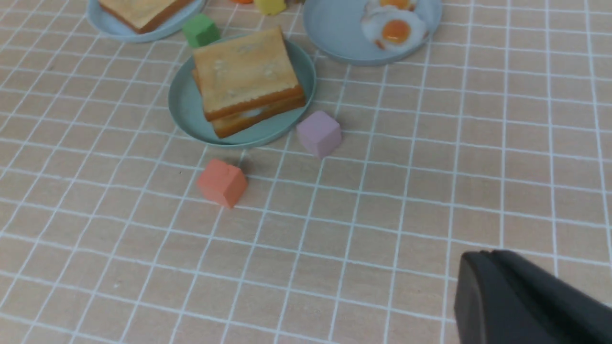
1. How far does the sandwich @ <246, 72> lie from the point of view of this shot? No need to be exact. Reply in plain English.
0.52m.
2. Is pixel <104, 123> less than 0.31m away from where the picture was taken? Answer yes or no.
no
3. What depth does the camera see pixel <71, 16> at? No need to be exact. Reply in plain English.
0.71m or so.
4. Now find how far pixel <578, 155> is from the sandwich @ <246, 72>. No need to be exact. Reply in plain English.
0.38m or so.
